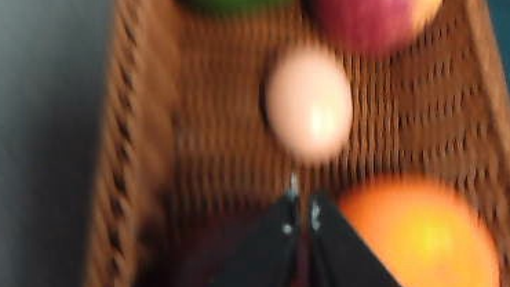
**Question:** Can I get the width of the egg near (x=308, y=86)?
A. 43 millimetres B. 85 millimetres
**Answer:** A

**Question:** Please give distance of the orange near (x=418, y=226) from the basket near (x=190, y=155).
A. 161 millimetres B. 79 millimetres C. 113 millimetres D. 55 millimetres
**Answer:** C

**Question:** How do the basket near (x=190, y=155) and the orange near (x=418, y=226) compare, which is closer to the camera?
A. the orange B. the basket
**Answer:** A

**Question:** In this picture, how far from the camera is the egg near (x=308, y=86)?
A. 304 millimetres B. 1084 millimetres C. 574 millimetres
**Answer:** A

